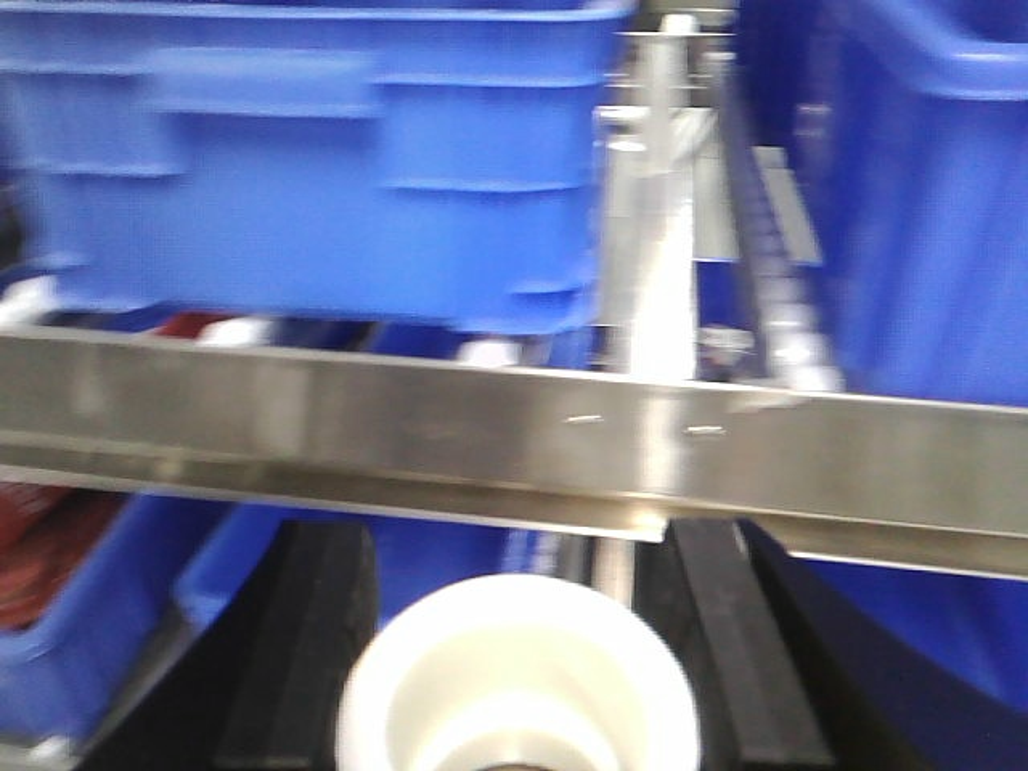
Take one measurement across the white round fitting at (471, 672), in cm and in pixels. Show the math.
Physical span ≈ 3.9 cm
Edges: (352, 672), (683, 672)
Apparent span = 683 - 352 = 331 px
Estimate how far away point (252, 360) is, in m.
0.429
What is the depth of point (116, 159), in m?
0.390
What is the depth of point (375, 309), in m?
0.400
